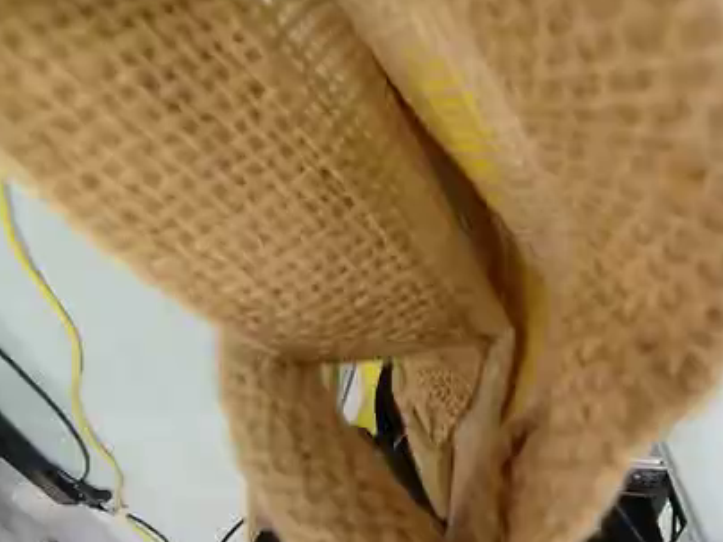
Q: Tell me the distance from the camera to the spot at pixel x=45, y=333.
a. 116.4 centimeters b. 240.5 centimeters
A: a.
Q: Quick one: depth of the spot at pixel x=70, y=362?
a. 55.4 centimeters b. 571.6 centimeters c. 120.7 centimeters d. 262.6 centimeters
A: c.
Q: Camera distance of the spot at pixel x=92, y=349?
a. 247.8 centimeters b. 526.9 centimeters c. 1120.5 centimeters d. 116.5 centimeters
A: d.
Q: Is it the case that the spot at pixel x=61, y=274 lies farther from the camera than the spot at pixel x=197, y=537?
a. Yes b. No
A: b.
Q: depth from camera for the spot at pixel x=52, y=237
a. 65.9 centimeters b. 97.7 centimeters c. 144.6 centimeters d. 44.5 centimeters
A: b.
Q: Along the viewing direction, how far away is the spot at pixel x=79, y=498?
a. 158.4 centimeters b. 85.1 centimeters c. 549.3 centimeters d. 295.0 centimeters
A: a.
